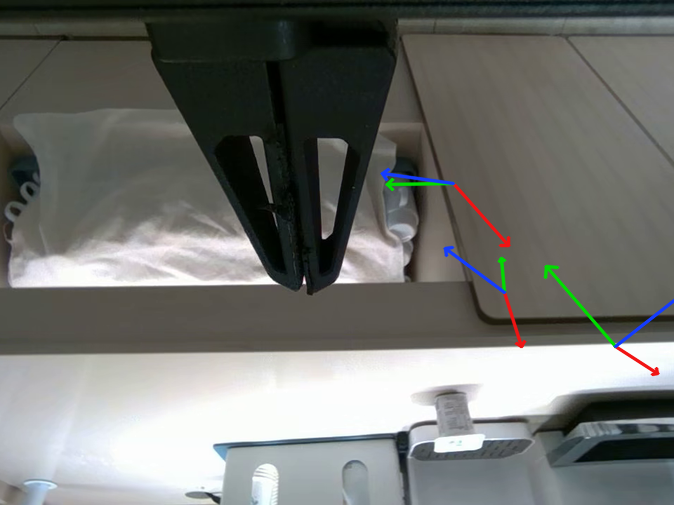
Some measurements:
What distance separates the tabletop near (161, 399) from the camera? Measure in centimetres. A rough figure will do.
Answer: 60
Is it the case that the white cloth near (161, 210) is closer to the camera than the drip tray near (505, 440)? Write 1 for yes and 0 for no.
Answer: 0
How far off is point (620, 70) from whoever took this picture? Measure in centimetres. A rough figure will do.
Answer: 98
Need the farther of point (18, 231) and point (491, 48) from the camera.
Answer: point (491, 48)
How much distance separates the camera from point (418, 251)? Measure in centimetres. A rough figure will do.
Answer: 89
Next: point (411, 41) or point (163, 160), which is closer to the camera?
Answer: point (163, 160)
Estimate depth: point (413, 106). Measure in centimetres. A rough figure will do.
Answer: 90
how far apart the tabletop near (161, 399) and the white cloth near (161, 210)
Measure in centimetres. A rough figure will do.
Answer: 35
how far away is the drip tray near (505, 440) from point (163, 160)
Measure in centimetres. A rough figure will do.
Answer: 75
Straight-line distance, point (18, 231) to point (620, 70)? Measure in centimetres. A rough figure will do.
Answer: 126
